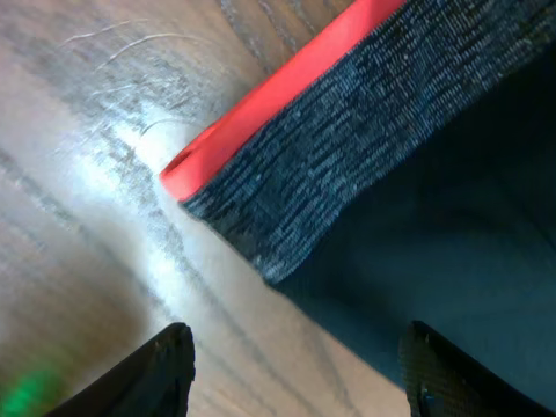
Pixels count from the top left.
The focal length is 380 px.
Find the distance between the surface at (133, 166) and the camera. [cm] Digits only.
12.1

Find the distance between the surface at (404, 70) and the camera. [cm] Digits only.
9.8

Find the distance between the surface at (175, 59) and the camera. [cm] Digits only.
11.0

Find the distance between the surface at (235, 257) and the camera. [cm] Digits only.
13.5

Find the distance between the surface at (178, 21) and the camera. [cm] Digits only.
10.7

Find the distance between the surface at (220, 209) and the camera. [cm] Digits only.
10.2

